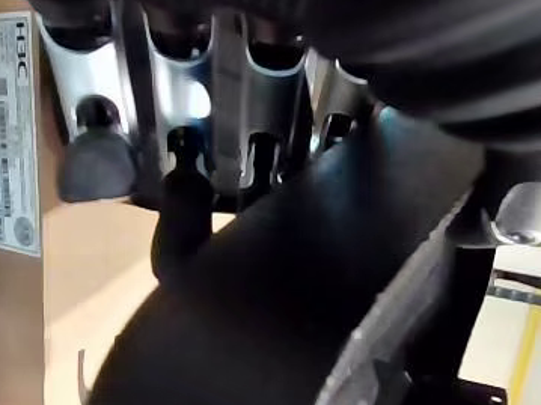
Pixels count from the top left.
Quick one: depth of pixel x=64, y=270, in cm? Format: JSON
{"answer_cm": 27.5}
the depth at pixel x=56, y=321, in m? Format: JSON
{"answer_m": 0.272}
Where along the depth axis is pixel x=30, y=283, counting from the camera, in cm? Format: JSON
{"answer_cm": 26.8}
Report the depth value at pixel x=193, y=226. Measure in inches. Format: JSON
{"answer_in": 5.4}
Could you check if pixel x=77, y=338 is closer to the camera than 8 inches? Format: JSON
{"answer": false}
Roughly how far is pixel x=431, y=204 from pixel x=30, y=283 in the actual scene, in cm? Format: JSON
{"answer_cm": 24.8}
